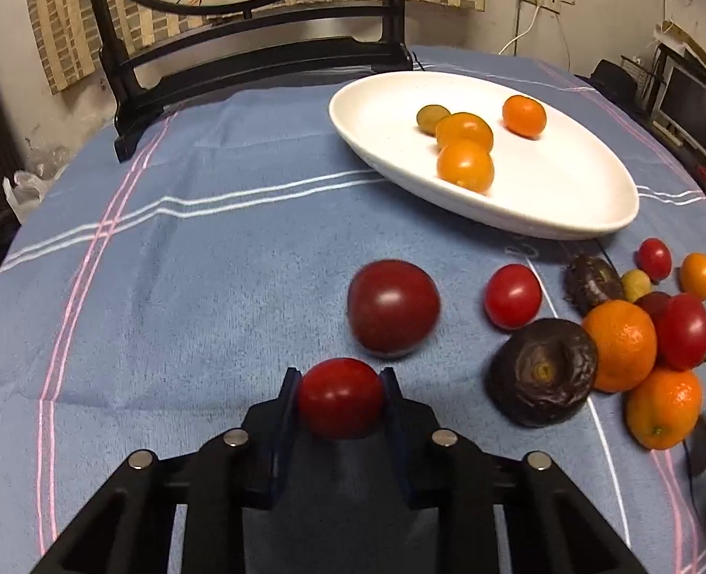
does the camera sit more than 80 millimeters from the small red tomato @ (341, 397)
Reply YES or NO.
YES
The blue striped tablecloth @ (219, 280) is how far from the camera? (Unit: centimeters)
about 15.8 centimeters
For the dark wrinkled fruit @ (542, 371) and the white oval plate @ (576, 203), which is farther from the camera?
the white oval plate
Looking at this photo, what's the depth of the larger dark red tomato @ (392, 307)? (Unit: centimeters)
about 11.0 centimeters
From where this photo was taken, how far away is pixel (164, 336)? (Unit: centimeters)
about 13.8 centimeters
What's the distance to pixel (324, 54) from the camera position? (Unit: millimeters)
about 308 millimeters
